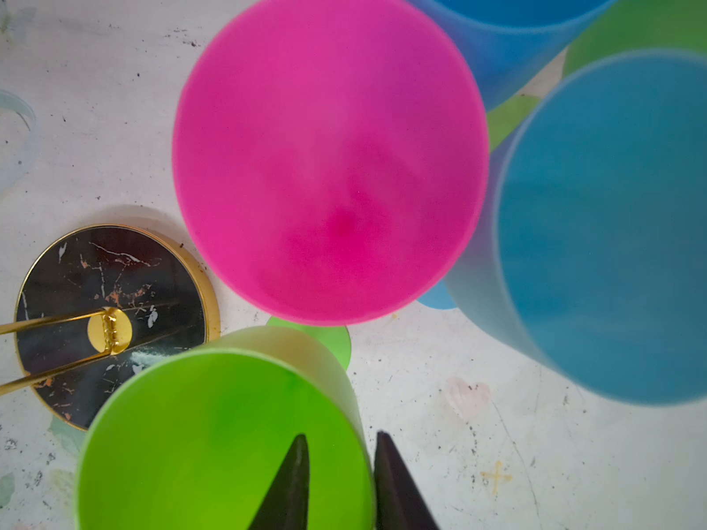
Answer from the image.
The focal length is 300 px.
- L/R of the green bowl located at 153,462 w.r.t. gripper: Left.
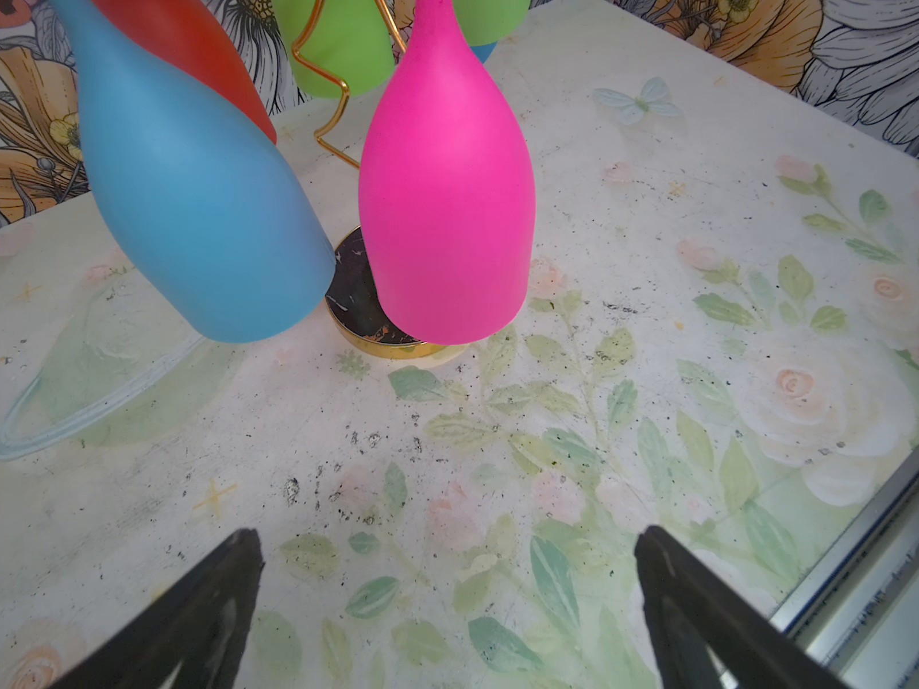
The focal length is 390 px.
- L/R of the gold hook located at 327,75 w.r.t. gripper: Left.
